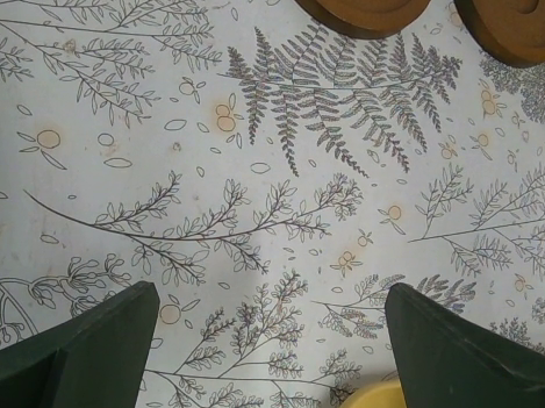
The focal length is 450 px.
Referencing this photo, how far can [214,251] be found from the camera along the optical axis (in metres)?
0.21

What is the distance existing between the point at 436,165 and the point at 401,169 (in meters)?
0.03

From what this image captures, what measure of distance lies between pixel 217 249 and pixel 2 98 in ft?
0.35

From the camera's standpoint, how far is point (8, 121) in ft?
0.61

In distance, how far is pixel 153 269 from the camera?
0.20m

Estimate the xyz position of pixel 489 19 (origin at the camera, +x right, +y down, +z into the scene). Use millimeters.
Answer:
(138, -117, 291)

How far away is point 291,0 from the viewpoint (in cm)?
24.7

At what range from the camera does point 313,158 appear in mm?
238

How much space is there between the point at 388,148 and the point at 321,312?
0.10 metres

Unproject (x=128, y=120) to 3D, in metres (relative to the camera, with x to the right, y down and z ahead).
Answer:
(-0.064, -0.037, 0.204)

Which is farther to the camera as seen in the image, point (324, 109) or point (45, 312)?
point (324, 109)

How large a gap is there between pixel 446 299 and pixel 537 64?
180 mm

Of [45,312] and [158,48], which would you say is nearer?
[45,312]

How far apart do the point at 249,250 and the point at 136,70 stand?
9.7cm

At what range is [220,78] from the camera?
22.5 centimetres

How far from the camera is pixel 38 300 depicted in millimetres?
179

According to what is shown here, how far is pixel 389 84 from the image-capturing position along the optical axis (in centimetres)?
26.5

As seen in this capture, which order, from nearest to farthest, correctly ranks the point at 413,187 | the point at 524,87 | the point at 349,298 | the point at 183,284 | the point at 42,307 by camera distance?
the point at 42,307
the point at 183,284
the point at 349,298
the point at 413,187
the point at 524,87

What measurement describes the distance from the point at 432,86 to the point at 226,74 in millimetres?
132

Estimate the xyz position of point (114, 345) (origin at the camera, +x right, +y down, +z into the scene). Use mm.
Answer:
(-39, 35, 110)

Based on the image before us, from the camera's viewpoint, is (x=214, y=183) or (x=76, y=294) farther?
(x=214, y=183)

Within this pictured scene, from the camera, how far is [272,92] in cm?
23.5

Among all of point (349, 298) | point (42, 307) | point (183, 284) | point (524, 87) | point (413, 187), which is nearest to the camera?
point (42, 307)
